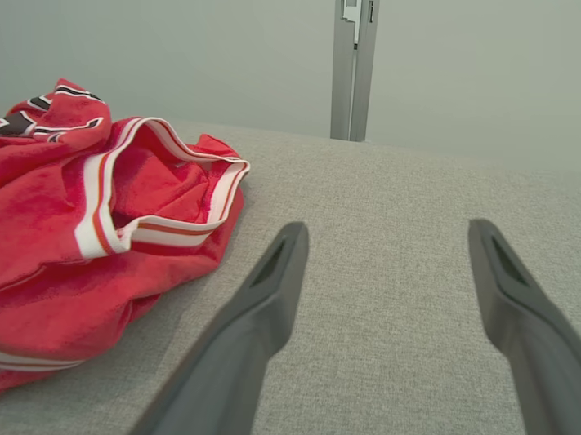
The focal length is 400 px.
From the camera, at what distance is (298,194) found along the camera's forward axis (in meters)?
0.361

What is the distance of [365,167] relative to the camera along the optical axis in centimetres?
40.2

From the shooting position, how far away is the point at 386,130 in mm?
696

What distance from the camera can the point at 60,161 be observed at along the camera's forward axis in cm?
23.9

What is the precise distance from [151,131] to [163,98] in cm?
51.7

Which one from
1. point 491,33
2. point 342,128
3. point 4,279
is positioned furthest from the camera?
point 342,128

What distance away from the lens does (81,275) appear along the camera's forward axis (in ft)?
0.703

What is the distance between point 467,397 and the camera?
20.6 centimetres

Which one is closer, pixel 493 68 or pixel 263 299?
pixel 263 299

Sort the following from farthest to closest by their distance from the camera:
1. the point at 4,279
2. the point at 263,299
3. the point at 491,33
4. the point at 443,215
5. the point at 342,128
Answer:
the point at 342,128
the point at 491,33
the point at 443,215
the point at 4,279
the point at 263,299

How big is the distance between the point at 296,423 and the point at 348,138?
578mm

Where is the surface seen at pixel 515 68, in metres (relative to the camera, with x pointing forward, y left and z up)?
(0.571, -0.351, 0.236)

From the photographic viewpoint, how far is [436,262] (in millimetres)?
285

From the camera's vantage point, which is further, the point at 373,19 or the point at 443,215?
the point at 373,19

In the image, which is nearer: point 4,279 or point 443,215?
point 4,279

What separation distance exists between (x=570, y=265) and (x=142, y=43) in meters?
0.715

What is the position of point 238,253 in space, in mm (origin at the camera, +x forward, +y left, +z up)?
(299, 36, -25)

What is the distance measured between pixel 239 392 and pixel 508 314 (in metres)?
0.054

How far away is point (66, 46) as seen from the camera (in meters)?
0.748

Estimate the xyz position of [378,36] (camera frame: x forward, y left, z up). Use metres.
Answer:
(0.609, -0.136, 0.287)

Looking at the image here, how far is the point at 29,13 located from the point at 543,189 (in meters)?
0.835

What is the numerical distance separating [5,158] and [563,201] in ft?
1.404

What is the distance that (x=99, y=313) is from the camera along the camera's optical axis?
0.205 metres
